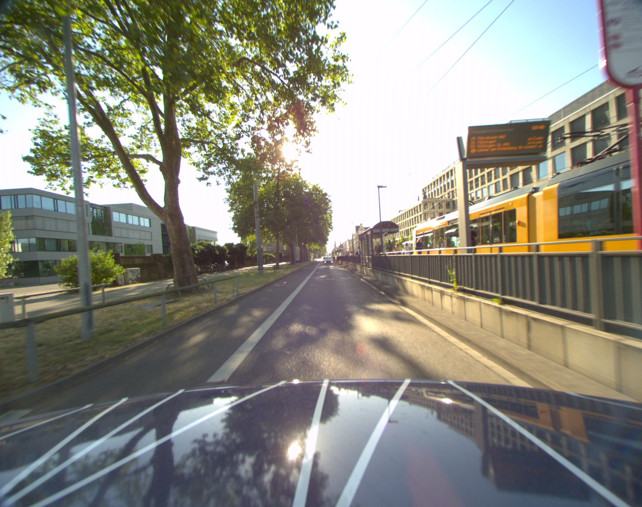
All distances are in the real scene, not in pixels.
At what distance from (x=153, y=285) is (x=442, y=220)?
67.6ft

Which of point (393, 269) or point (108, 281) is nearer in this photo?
point (393, 269)

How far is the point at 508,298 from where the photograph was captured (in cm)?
360

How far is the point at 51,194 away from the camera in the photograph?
149 ft

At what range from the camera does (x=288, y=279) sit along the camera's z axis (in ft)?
59.4

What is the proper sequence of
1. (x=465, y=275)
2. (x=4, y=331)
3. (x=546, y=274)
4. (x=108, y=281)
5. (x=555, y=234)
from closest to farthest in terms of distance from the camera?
(x=546, y=274), (x=465, y=275), (x=4, y=331), (x=555, y=234), (x=108, y=281)

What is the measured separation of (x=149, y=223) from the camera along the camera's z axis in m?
70.6

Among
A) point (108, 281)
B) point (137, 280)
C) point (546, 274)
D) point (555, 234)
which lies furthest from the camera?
point (137, 280)

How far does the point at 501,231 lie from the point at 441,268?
637 centimetres

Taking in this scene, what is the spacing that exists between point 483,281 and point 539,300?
1.20m

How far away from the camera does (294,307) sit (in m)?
8.03

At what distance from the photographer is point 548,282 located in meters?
2.94

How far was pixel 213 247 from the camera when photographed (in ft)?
104

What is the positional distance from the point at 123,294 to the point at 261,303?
9.51 m

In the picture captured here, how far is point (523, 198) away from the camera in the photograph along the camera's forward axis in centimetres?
904

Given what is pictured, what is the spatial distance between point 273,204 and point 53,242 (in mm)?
47308

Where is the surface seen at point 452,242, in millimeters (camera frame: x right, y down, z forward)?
(8195, -682, 14820)

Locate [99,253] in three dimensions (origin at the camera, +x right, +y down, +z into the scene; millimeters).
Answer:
(-14438, 47, 16080)

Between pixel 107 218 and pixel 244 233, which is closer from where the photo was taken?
pixel 244 233

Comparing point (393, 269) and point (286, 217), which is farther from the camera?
point (286, 217)

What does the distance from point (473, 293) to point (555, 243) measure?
574 centimetres

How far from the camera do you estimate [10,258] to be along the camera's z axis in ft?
71.2

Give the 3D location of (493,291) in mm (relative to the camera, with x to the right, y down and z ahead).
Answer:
(2942, 651, 4001)
